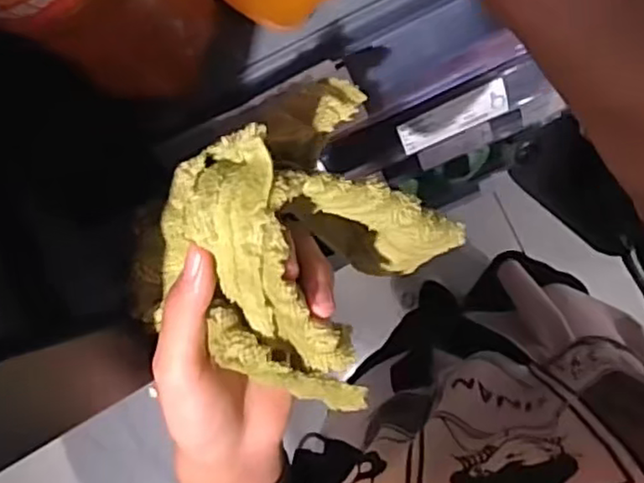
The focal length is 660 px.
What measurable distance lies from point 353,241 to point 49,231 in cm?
17.0

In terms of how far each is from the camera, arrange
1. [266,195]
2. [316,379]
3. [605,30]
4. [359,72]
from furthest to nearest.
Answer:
1. [359,72]
2. [316,379]
3. [266,195]
4. [605,30]

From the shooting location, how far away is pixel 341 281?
51.57 inches

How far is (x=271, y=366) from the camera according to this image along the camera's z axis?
25.5 centimetres

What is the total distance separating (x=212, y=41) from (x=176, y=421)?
0.165 metres

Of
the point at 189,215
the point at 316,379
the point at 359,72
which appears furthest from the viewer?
the point at 359,72

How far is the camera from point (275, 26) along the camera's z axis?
0.296 metres

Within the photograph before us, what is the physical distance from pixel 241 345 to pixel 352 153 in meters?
0.354

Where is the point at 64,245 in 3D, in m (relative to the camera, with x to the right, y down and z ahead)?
(-0.149, 0.002, 0.373)

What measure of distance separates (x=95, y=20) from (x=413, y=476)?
0.215 metres

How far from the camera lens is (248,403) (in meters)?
0.292

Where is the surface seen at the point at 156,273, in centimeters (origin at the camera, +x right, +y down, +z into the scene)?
(-6.5, 1.3, 25.5)

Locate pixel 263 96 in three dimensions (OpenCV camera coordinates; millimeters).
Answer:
(-27, -67, 303)

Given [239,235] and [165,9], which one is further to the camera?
[165,9]

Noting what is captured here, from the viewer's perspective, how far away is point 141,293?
25.6 cm

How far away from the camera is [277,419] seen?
1.002ft

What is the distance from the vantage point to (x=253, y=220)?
217mm

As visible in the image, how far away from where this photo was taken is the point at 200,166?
0.239 meters

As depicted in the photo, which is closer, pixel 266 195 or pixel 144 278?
pixel 266 195

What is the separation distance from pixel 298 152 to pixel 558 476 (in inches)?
6.98

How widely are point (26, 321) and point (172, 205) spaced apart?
15.7cm

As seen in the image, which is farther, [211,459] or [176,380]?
[211,459]

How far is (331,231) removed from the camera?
14.10 inches
